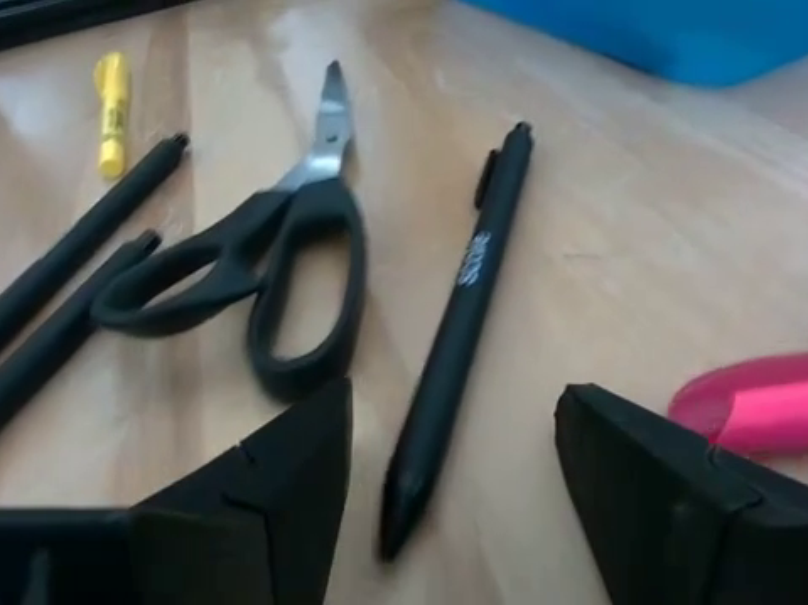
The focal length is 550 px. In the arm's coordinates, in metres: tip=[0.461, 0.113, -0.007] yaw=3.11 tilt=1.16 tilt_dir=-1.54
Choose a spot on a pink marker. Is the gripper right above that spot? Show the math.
Pink marker: pixel (803, 403)
Where the gripper would land: (455, 396)
Error right in the picture ≈ 0.059 m
Error up in the picture ≈ -0.010 m
Picture right, in the arm's axes = (cos(yaw), sin(yaw)) = (cos(3.11), sin(3.11)) = (-1.000, 0.032)
Picture up, in the arm's axes = (-sin(yaw), cos(yaw)) = (-0.032, -1.000)
Move = error right × picture right + error up × picture up = 0.059 × (-1.000, 0.032) + (-0.010) × (-0.032, -1.000) = (-0.059, 0.012) m
Target = tip + move = (0.461, 0.113) + (-0.059, 0.012) = (0.402, 0.125) m
Distance to move = √((-0.059)² + 0.012²) = 0.060 m
Lined up (within 0.02 m)? 0.060 ≥ 0.02, so no
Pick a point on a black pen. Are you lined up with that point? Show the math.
Black pen: pixel (459, 319)
Where the gripper would land: (455, 396)
Error right in the picture ≈ 0.001 m
Error up in the picture ≈ 0.017 m
Picture right, in the arm's axes = (cos(yaw), sin(yaw)) = (cos(3.11), sin(3.11)) = (-1.000, 0.032)
Picture up, in the arm's axes = (-sin(yaw), cos(yaw)) = (-0.032, -1.000)
Move = error right × picture right + error up × picture up = 0.001 × (-1.000, 0.032) + 0.017 × (-0.032, -1.000) = (-0.002, -0.017) m
Target = tip + move = (0.461, 0.113) + (-0.002, -0.017) = (0.459, 0.096) m
Distance to move = √((-0.002)² + (-0.017)²) = 0.017 m
Lined up (within 0.02 m)? 0.017 < 0.02, so yes
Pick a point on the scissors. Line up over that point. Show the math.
Scissors: pixel (280, 267)
Where the gripper would land: (455, 396)
Error right in the picture ≈ -0.042 m
Error up in the picture ≈ 0.040 m
Picture right, in the arm's axes = (cos(yaw), sin(yaw)) = (cos(3.11), sin(3.11)) = (-1.000, 0.032)
Picture up, in the arm's axes = (-sin(yaw), cos(yaw)) = (-0.032, -1.000)
Move = error right × picture right + error up × picture up = -0.042 × (-1.000, 0.032) + 0.040 × (-0.032, -1.000) = (0.041, -0.041) m
Target = tip + move = (0.461, 0.113) + (0.041, -0.041) = (0.502, 0.072) m
Distance to move = √(0.041² + (-0.041)²) = 0.058 m
Lined up already (within 0.02 m)? 0.058 ≥ 0.02, so no
